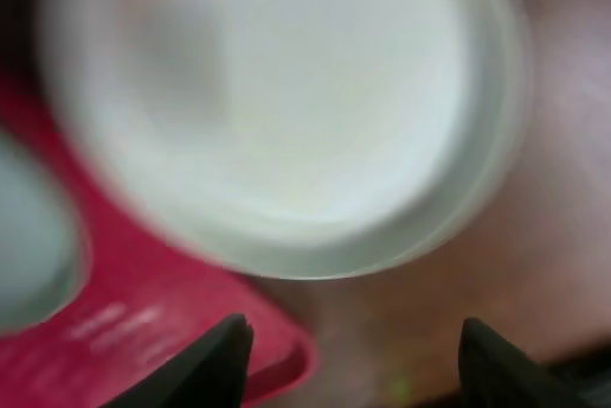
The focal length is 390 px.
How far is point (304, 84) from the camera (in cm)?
17.9
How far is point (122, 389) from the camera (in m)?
0.320
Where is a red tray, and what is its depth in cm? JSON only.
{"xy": [156, 297], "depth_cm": 25.9}
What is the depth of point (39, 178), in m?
0.200
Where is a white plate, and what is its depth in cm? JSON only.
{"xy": [298, 140], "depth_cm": 19.3}
